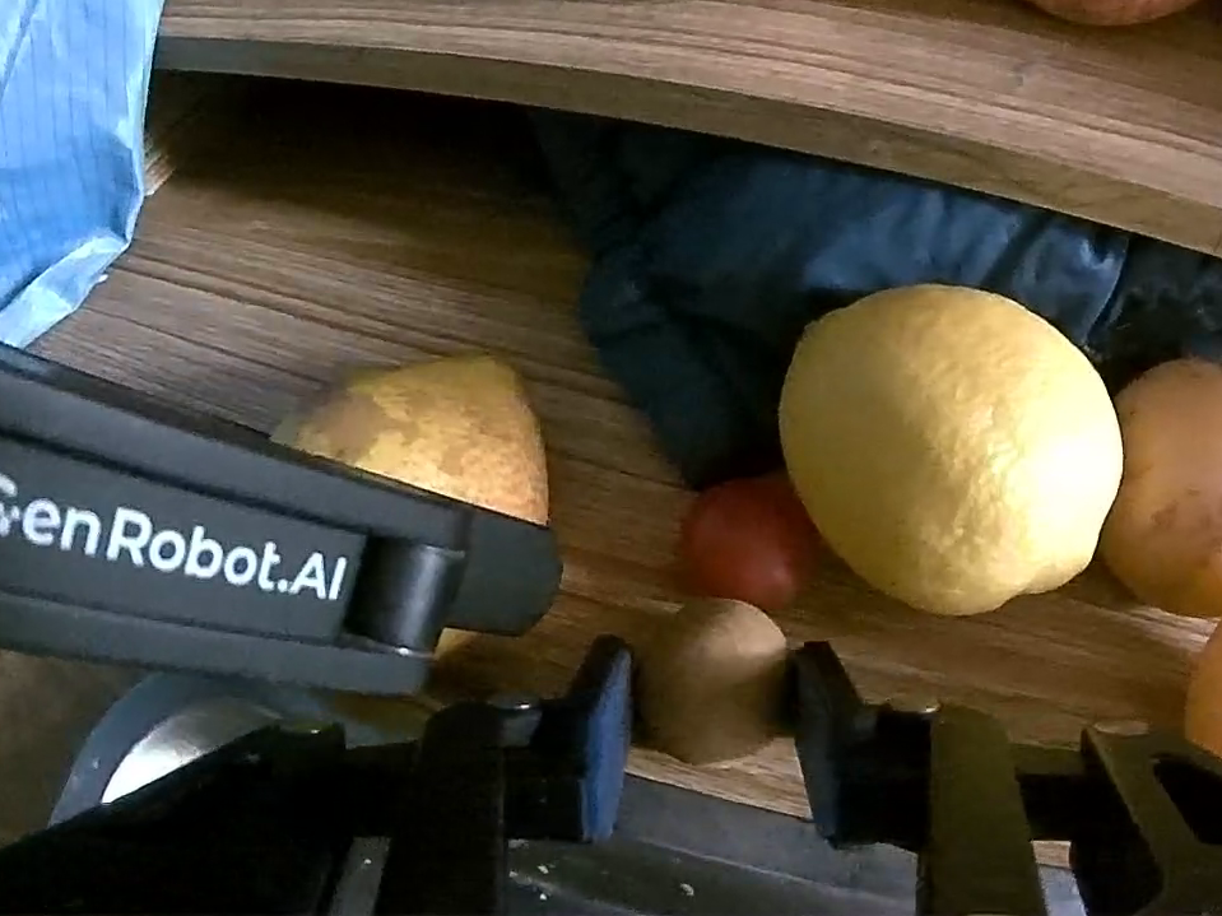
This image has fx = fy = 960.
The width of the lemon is 56 mm.
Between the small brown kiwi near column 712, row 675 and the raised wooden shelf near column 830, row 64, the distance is 111 mm.
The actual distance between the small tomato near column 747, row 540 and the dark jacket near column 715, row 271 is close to 54 mm.
